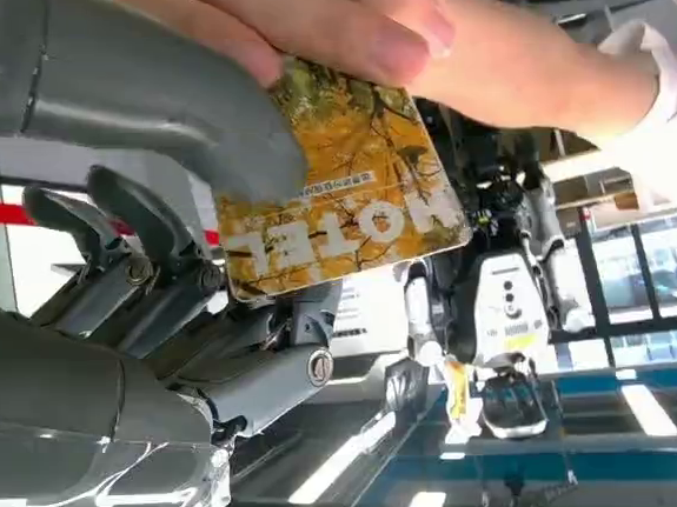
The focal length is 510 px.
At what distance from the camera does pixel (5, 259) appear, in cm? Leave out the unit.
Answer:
295
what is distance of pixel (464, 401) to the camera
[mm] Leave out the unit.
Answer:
1928
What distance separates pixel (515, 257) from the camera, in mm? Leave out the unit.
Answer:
1861
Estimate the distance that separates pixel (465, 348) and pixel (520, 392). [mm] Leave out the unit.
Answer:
288
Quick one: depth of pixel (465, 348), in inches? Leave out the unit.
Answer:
74
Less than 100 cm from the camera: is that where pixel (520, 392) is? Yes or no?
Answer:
No.
